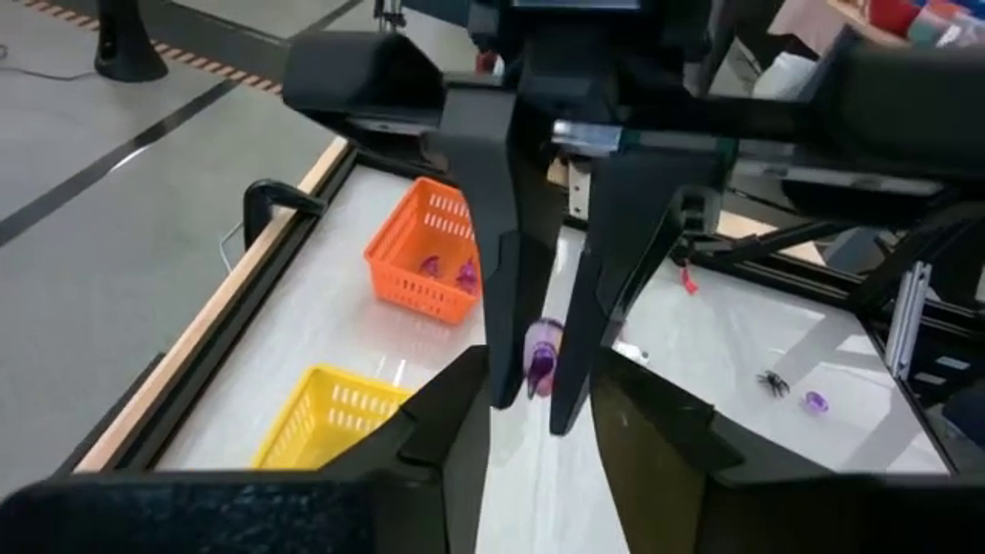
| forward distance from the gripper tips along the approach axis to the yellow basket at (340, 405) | 21 centimetres |
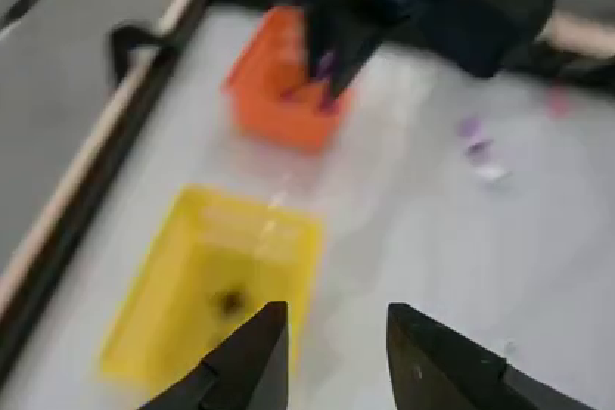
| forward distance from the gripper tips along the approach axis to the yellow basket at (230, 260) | 26 centimetres |
